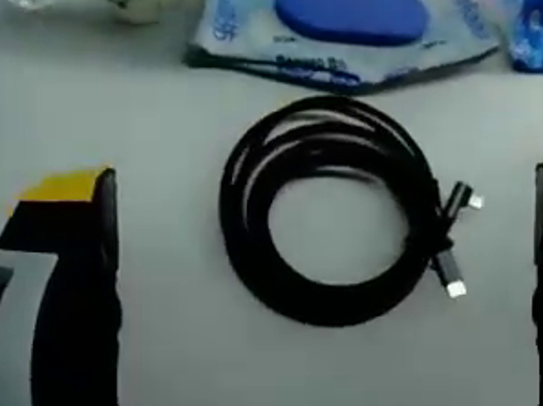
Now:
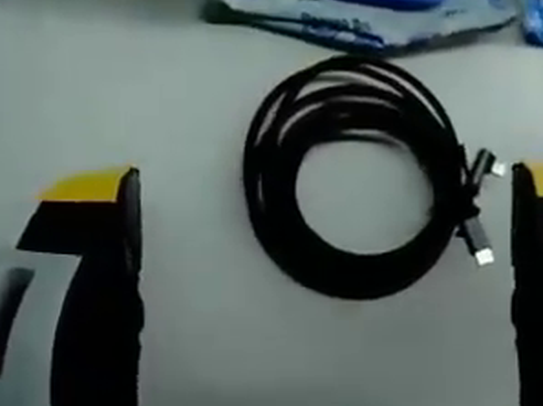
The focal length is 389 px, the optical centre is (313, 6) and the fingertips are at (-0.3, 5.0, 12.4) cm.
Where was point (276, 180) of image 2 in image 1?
[251, 214]
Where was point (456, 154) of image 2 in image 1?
[429, 188]
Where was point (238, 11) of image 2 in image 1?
[216, 56]
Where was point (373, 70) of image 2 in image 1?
[348, 108]
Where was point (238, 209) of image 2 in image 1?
[215, 240]
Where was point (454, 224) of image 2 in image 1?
[427, 256]
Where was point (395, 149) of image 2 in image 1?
[371, 184]
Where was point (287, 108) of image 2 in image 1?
[263, 147]
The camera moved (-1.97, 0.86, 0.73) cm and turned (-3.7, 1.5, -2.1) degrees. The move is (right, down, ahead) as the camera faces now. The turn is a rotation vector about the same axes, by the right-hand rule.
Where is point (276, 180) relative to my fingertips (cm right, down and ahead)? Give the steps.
Match in image 1: (251, 214)
Lens distortion: too large to triangulate
Depth by eye ~ 14.7 cm
Right of the camera ~ -1.5 cm
Down from the camera ~ 7.1 cm
From the fingertips = (right, down, depth) - fingertips = (-1.5, 7.1, 14.7) - (-0.3, 5.0, 12.4) = (-1.2, 2.1, 2.3) cm
Is that point where the fingertips would close? no
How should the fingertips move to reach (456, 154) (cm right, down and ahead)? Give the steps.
Match in image 1: (429, 188)
Lens distortion: large, but it has little effect on this depth
Without the rotation = (429, 188) rotated by (3.7, -1.5, 2.1) degrees = (409, 161)
Disparity in x = 409 - 456 = -47 px
Pixels from centre = 409 - 313 = 96 px
Depth = (focal length * move right - pixels from centre * move ahead) / disparity = (389 * (-1.97) - 96 * 0.73) / (-47) = (-766.33 - 70.08) / (-47) = -836.41 / (-47) = 17.8 cm
Right of the camera ~ 7.3 cm
Down from the camera ~ 7.5 cm
From the fingertips = (right, down, depth) - fingertips = (7.3, 7.5, 17.8) - (-0.3, 5.0, 12.4) = (7.6, 2.5, 5.4) cm
Is that point where the fingertips would close? no
